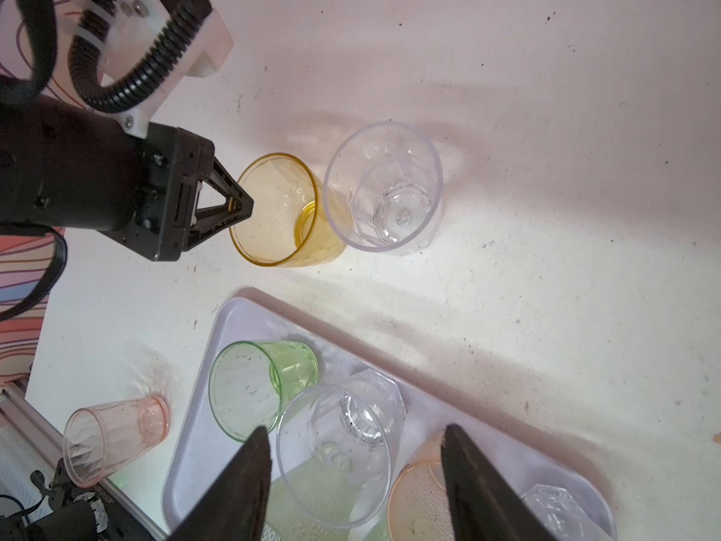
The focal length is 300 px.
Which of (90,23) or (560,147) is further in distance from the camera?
(560,147)

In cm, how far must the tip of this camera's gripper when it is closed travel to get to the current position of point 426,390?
19.0

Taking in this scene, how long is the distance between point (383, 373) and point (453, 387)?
62mm

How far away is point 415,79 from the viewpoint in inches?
11.91

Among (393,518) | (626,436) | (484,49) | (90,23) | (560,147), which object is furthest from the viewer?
(484,49)

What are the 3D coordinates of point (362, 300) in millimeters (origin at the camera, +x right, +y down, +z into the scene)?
(1, 28, 299)

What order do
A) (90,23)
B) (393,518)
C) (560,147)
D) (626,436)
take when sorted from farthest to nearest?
(560,147), (626,436), (393,518), (90,23)

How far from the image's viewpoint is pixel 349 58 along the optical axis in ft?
1.083

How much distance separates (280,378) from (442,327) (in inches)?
5.70

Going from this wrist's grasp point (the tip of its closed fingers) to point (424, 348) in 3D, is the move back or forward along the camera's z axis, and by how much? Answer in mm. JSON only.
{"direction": "forward", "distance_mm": 180}

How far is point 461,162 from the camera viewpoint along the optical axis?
27.9cm

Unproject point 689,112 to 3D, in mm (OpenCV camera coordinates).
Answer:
(244, -109, 229)

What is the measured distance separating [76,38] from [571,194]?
33.4 cm

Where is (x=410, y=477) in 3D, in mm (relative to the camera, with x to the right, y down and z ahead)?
(34, 132, 207)

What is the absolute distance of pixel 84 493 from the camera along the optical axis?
0.401 m

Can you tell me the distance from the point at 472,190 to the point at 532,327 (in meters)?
0.120

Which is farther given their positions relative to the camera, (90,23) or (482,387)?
(482,387)

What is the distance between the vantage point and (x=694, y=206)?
0.222 meters

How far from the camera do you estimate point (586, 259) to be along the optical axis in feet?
0.788

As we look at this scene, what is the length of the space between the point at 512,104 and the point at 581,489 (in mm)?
291

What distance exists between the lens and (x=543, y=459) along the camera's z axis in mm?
235

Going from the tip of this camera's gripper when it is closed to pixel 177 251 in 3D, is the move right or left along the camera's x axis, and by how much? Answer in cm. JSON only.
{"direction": "left", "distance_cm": 11.2}

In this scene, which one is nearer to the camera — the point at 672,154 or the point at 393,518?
the point at 393,518

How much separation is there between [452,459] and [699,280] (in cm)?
25.0

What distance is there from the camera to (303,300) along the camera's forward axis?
1.053 ft

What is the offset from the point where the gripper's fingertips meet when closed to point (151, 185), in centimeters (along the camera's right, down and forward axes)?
(-12.1, -9.7, 7.9)

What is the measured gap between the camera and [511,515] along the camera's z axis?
63 mm
